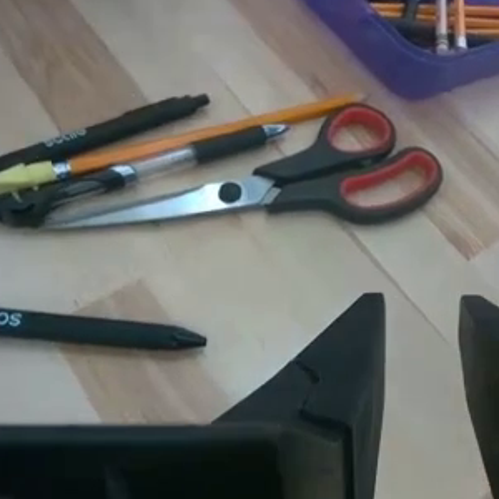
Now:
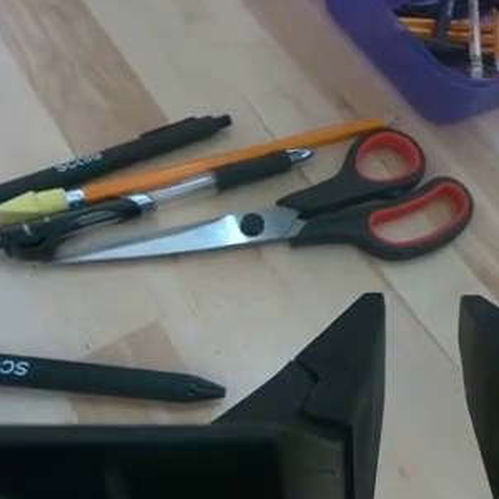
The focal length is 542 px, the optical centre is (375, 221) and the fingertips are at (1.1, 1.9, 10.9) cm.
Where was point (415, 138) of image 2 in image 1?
[385, 113]
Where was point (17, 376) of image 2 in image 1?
[11, 327]
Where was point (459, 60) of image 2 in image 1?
[425, 39]
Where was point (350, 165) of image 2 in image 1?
[323, 138]
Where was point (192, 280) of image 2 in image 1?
[174, 242]
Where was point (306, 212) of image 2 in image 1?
[281, 180]
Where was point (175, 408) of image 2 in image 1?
[159, 356]
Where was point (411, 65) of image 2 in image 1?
[382, 47]
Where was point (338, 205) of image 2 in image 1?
[311, 174]
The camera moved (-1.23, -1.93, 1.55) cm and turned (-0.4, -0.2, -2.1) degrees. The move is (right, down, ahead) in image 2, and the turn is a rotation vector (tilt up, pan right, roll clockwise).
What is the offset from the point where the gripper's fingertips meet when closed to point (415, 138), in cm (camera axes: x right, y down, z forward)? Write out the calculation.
Same point in image 1: (385, 113)
Lens distortion: small
Corrected for the turn = (385, 113) rotated by (0.4, 0.2, 2.1) degrees = (391, 110)
Shift in y = 110 - 138 = -28 px
Pixels from centre = 110 - 221 = -111 px
Depth = (focal length * move down - pixels from centre * move ahead) / shift = (542 * (-1.93) - (-111) * 1.55) / (-28) = (-1046.06 - (-172.05)) / (-28) = -874.01 / (-28) = 31.2 cm
Right of the camera = (x - centre x) * depth / focal length = (415 - 375) * 31.2 / 542 = 2.3 cm
Down from the camera = (y - centre y) * depth / focal length = (138 - 221) * 31.2 / 542 = -4.8 cm
From the fingertips = (right, down, depth) - fingertips = (2.3, -4.8, 31.2) - (1.1, 1.9, 10.9) = (1.2, -6.7, 20.3) cm
Would closing now pinch that exact spot? no
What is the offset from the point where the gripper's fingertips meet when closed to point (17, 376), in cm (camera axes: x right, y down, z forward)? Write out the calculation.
Same point in image 1: (11, 327)
Lens distortion: small
Corrected for the turn = (11, 327) rotated by (0.4, 0.2, 2.1) degrees = (11, 310)
Shift in y = 310 - 376 = -66 px
Pixels from centre = 310 - 221 = 89 px
Depth = (focal length * move down - pixels from centre * move ahead) / shift = (542 * (-1.93) - 89 * 1.55) / (-66) = (-1046.06 - 137.95) / (-66) = -1184.01 / (-66) = 17.9 cm
Right of the camera ~ -12.0 cm
Down from the camera ~ 5.2 cm
From the fingertips = (right, down, depth) - fingertips = (-12.0, 5.2, 17.9) - (1.1, 1.9, 10.9) = (-13.1, 3.3, 7.0) cm
Would closing now pinch that exact spot? no
